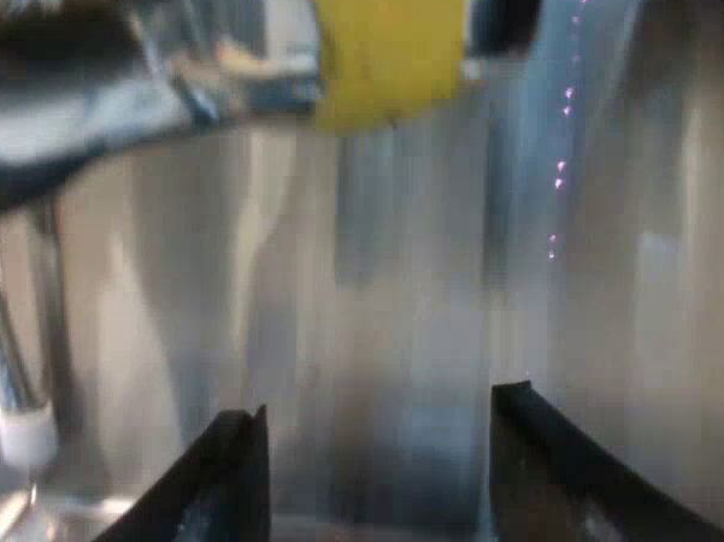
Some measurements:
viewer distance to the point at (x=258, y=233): 16.5 centimetres
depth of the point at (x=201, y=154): 16.0 centimetres
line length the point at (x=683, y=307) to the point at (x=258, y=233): 9.6 centimetres
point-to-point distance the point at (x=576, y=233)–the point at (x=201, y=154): 8.3 centimetres
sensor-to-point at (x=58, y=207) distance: 16.6 centimetres
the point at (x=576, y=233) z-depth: 16.1 centimetres
